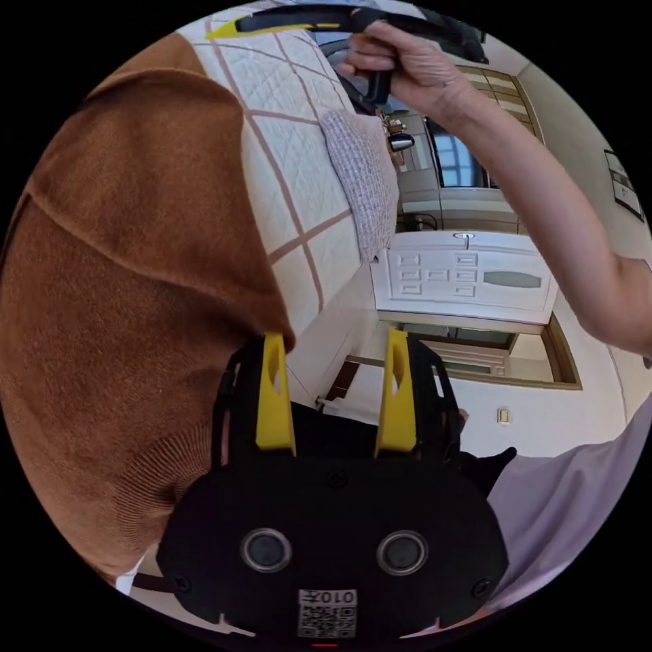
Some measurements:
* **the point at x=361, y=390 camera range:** 161 cm
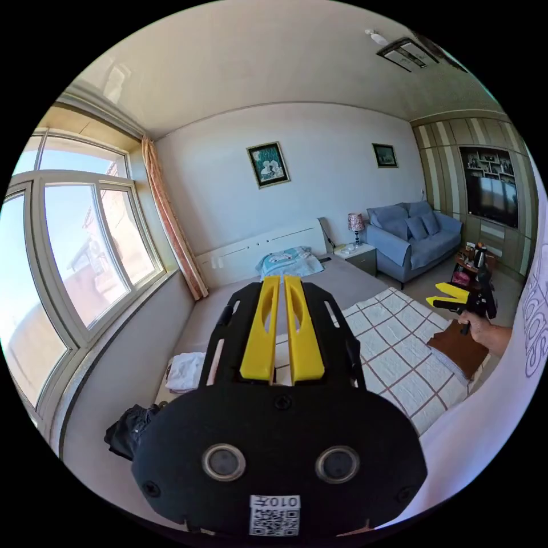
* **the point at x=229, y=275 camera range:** 246 cm
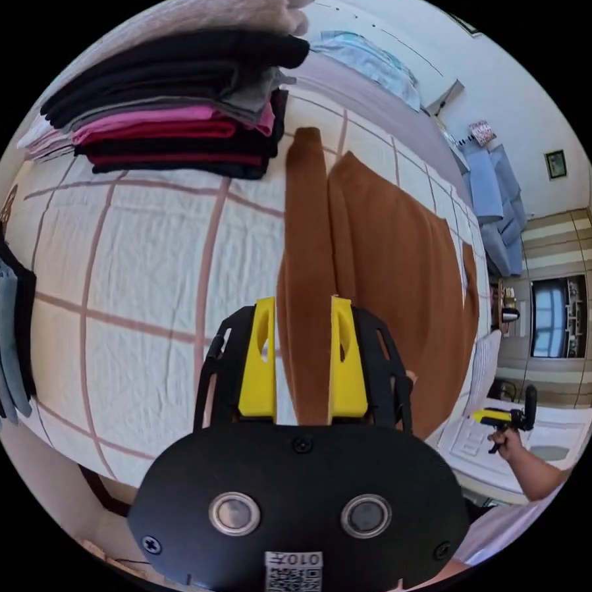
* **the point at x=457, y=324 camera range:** 42 cm
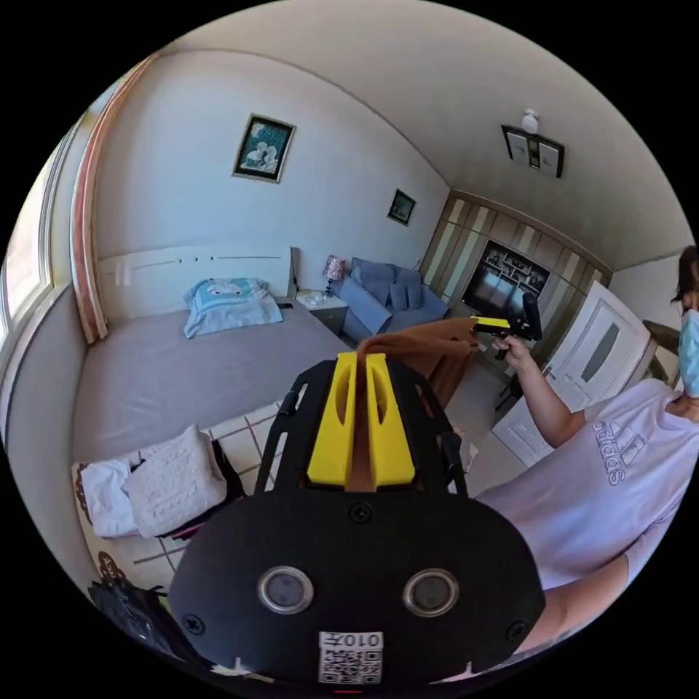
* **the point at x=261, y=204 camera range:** 161 cm
